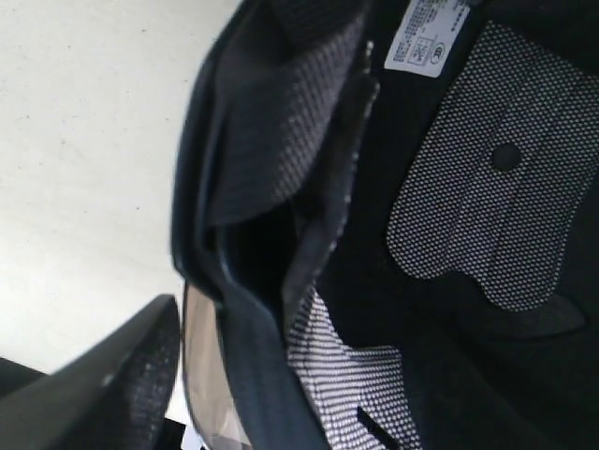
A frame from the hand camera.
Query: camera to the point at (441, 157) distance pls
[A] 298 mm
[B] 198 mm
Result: B
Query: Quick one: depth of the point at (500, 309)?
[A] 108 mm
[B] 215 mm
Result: B
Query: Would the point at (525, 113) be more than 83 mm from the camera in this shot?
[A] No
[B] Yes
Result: B
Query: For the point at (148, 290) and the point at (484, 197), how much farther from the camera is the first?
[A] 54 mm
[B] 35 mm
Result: B
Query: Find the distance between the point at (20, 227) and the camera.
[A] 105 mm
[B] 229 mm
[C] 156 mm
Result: B
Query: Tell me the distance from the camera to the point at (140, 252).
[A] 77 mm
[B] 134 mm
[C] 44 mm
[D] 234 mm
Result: D
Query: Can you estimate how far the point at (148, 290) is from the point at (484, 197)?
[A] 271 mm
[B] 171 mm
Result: B
